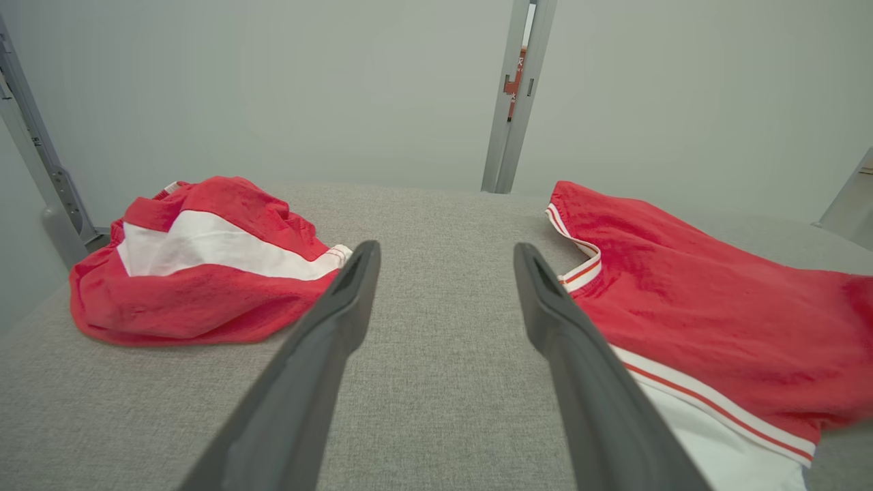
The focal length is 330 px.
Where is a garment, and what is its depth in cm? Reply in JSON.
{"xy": [213, 268], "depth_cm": 19.9}
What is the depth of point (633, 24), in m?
0.634
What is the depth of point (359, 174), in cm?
76.2
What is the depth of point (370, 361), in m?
0.221
